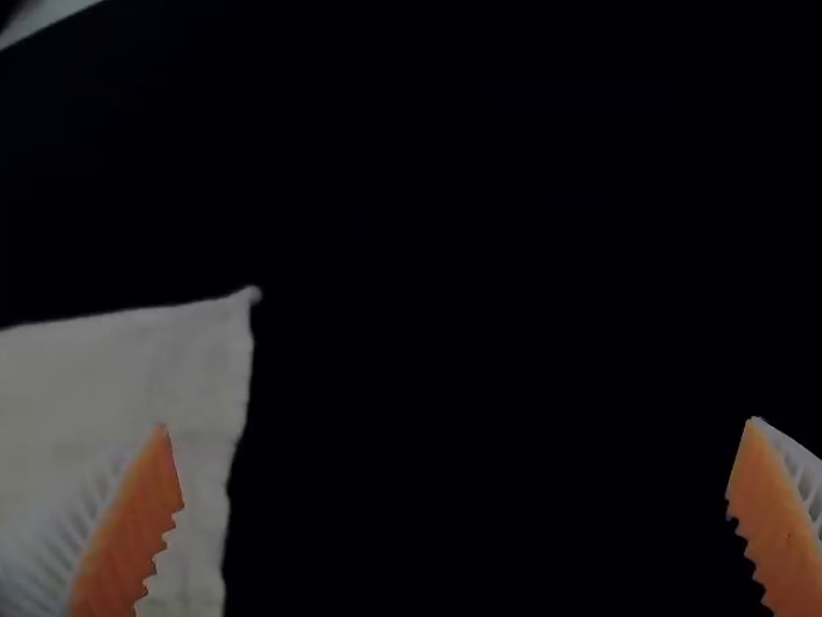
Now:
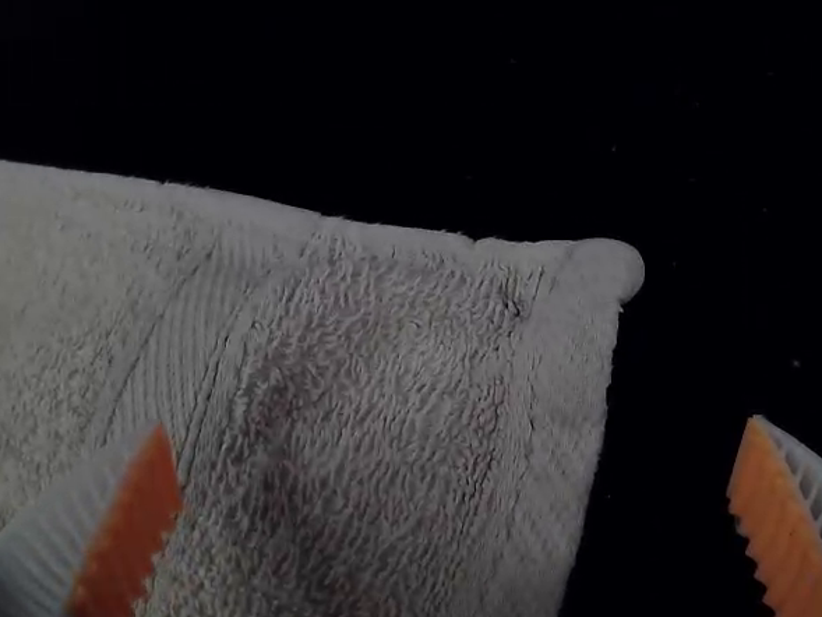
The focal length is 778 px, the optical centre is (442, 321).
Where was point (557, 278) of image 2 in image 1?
[241, 302]
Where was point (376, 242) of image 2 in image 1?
[189, 309]
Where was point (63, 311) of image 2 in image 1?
[90, 365]
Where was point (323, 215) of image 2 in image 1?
[173, 307]
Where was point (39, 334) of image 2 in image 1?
[81, 375]
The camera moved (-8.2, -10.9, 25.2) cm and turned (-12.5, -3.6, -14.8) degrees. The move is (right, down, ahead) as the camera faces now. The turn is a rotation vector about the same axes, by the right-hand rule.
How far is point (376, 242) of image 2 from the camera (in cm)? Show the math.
In image 1: (189, 309)
Lens distortion: too large to triangulate
Depth ≈ 14.0 cm
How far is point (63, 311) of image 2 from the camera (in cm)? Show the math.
In image 1: (90, 365)
Lens distortion: too large to triangulate
Depth ≈ 15.0 cm
